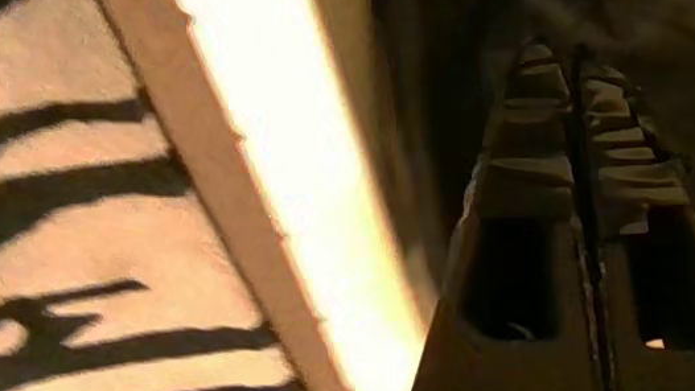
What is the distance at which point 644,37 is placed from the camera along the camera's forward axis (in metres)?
0.163

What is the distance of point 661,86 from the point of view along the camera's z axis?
16.9cm

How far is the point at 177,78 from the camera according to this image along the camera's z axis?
0.637 meters

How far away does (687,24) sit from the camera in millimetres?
161

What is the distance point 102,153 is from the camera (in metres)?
0.685

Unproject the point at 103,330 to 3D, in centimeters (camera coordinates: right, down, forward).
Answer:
(-21.2, 11.8, 81.8)

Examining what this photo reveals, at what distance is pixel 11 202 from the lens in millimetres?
724

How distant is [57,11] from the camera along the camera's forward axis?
0.608 meters

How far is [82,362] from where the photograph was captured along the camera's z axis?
848mm

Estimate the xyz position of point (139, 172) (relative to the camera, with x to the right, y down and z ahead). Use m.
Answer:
(-0.157, -0.020, 0.695)

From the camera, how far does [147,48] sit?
623mm

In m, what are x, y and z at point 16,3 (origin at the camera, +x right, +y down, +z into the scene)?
(-0.219, -0.131, 0.606)
